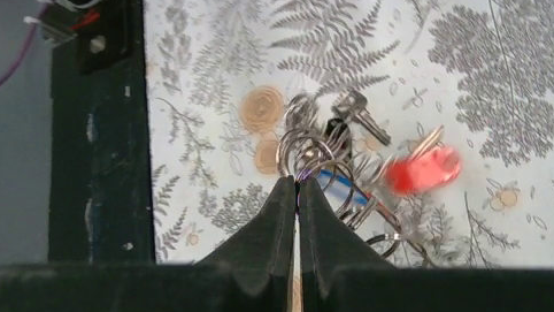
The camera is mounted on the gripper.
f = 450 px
1. Is the 1 cm opening of the gripper too small for the red key at (413, 175)?
A) Yes
B) No
A
2. Moving the silver key at (349, 108) toward the red key at (413, 175): up or down, as seen in the picture?
A) up
B) down
B
3. Tell me: right or left, which way does the red key at (413, 175) have to move to be centred across the width of the photo?
A) left
B) right
A
